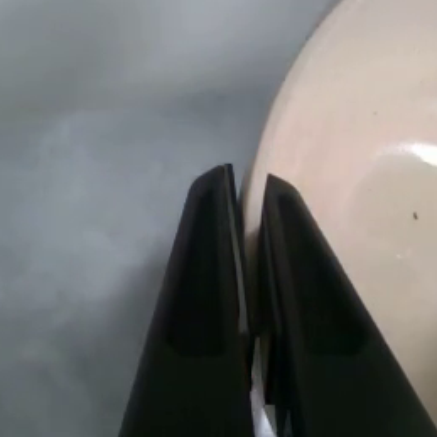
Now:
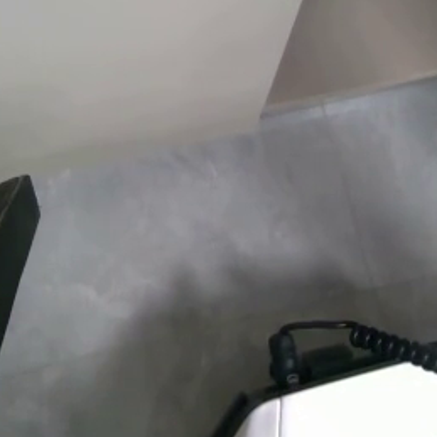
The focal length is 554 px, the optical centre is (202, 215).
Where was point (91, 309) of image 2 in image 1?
[102, 254]
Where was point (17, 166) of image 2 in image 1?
[37, 106]
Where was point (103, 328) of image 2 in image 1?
[114, 273]
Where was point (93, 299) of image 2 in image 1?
[104, 244]
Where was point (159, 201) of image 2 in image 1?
[173, 148]
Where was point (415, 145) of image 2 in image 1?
hidden
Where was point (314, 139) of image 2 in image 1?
hidden
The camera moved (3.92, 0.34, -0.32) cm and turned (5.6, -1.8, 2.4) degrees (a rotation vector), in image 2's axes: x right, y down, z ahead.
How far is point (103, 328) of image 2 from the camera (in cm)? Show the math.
Match in image 1: (114, 273)
Lens distortion: small
Without the rotation = (114, 273) rotated by (-5.6, 1.8, -2.4) degrees = (134, 331)
Disparity in x = 134 - 103 = 31 px
Pixels from centre = 134 - 202 = -68 px
Depth = (focal length · move right - pixels from centre · move ahead) / disparity = (554 · 3.92 - (-68) · (-0.32)) / 31 = (2171.68 - 21.76) / 31 = 2149.92 / 31 = 69.4 cm
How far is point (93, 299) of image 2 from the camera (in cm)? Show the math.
Match in image 1: (104, 244)
Lens distortion: small
Without the rotation = (104, 244) rotated by (-5.6, 1.8, -2.4) degrees = (123, 302)
Disparity in x = 123 - 93 = 30 px
Pixels from centre = 123 - 202 = -79 px
Depth = (focal length · move right - pixels from centre · move ahead) / disparity = (554 · 3.92 - (-79) · (-0.32)) / 30 = (2171.68 - 25.28) / 30 = 2146.4 / 30 = 71.5 cm
